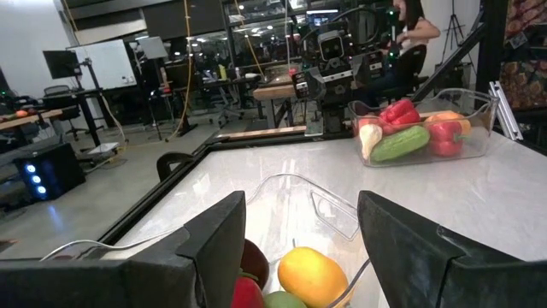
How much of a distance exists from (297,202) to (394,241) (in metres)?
0.410

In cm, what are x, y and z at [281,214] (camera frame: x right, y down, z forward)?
(0.9, 9.4, 45.7)

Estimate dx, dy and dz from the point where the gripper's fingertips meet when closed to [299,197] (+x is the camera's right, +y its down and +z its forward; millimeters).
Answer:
(32, 54, 391)

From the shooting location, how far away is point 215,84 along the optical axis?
4.160 meters

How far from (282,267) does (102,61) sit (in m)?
5.162

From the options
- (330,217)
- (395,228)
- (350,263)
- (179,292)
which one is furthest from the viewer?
(330,217)

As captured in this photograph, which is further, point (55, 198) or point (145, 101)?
point (145, 101)

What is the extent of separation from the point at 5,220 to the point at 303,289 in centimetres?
326.8

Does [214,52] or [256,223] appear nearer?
[256,223]

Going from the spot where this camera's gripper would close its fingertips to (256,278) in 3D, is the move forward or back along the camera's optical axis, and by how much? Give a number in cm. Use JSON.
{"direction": "forward", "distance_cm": 15.4}

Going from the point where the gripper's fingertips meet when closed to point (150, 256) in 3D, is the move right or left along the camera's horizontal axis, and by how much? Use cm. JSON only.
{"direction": "left", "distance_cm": 3.7}

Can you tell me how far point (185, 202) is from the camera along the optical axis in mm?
546

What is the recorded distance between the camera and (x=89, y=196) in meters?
2.648

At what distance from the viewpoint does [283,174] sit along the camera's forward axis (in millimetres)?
601

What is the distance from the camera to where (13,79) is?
344.1cm

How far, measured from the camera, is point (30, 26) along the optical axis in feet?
12.374

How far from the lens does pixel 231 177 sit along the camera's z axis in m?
0.628

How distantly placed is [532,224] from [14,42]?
511.8cm

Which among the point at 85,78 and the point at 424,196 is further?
the point at 85,78

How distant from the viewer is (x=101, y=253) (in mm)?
410

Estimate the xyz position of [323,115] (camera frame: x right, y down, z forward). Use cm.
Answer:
(12.9, -11.4, 76.0)

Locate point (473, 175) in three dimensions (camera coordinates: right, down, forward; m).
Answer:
(0.342, 0.033, 0.477)

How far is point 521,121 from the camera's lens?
0.680 m

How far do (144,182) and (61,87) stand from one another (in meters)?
1.740

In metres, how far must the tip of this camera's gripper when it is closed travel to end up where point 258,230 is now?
0.328

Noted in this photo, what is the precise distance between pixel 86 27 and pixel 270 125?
14.076 feet

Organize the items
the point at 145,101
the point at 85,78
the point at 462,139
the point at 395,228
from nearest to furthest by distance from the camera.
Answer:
the point at 395,228, the point at 462,139, the point at 85,78, the point at 145,101
